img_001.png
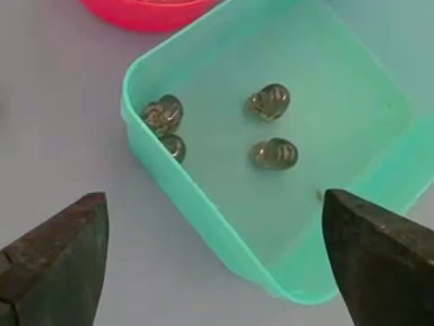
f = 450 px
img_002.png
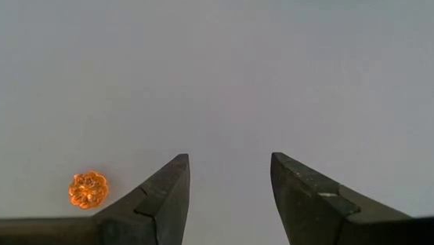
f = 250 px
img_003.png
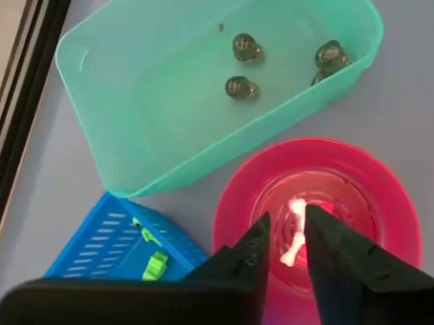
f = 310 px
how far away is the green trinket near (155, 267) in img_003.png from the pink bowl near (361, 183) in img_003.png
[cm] 16.0 centimetres
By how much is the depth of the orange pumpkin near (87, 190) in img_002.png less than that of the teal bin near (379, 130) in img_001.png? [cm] 13.8 centimetres
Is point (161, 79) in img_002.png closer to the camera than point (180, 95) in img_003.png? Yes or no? yes
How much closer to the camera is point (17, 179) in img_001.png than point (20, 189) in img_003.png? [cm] 8.9 centimetres
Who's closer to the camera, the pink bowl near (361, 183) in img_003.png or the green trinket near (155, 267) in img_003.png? the pink bowl
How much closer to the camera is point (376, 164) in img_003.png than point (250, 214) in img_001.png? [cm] 9.2 centimetres
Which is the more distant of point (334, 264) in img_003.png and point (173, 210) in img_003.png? point (173, 210) in img_003.png
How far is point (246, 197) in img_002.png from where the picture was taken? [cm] 18.0 centimetres
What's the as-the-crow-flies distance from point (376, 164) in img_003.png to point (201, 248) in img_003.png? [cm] 14.3 centimetres
